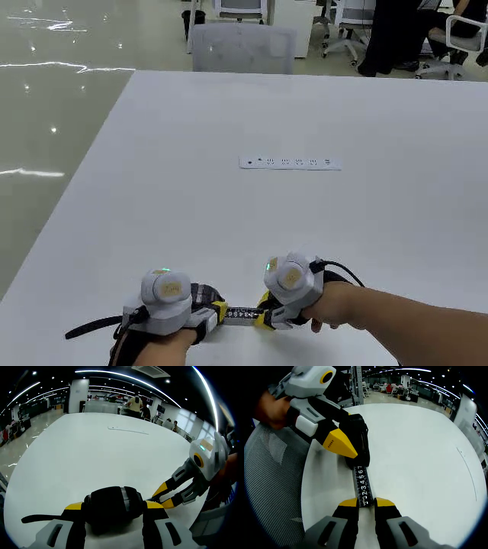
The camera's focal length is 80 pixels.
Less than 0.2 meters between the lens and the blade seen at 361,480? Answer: Yes.
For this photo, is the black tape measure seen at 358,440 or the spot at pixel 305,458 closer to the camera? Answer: Of the black tape measure seen at 358,440 and the spot at pixel 305,458, the camera is closer to the black tape measure seen at 358,440.
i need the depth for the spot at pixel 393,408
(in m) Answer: The spot at pixel 393,408 sits 0.353 meters from the camera.
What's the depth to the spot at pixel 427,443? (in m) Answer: From the lens, the spot at pixel 427,443 is about 0.197 meters away.
